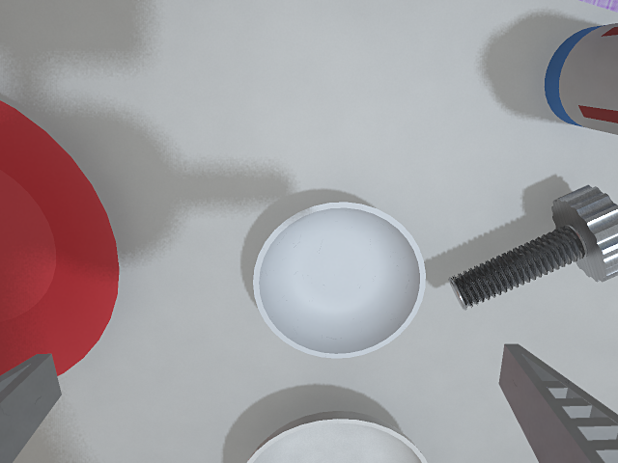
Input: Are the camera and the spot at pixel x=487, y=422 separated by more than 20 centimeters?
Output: Yes.
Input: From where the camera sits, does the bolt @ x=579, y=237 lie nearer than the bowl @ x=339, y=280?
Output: Yes.
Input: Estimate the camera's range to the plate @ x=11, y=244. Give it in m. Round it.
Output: 0.26 meters.
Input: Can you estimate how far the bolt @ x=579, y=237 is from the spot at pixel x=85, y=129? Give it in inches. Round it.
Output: 10 inches.
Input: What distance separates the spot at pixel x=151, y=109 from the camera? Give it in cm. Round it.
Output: 24 centimeters.
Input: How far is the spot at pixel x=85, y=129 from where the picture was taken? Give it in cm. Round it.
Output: 24 centimeters.
